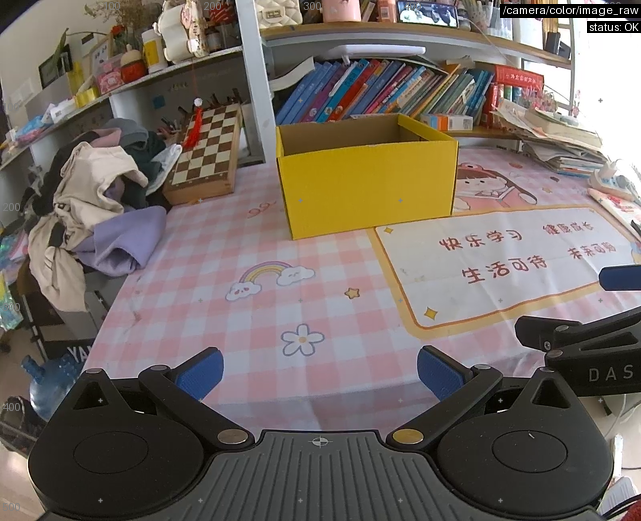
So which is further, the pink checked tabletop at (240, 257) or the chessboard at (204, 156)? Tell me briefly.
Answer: Probably the chessboard.
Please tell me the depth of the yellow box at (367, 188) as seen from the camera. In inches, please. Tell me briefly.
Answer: Depth: 14.4 in.
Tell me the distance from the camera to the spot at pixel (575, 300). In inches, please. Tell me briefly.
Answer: Looks like 10.1 in.
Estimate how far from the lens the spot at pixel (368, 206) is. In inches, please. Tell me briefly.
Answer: Depth: 15.1 in.
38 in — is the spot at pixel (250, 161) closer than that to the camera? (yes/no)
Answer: Yes
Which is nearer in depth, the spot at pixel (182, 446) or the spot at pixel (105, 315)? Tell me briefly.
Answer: The spot at pixel (182, 446), I think.
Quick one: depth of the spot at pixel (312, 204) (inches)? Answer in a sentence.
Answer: Its depth is about 14.6 in.
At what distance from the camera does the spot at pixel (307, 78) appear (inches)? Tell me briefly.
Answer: 24.9 in, roughly.
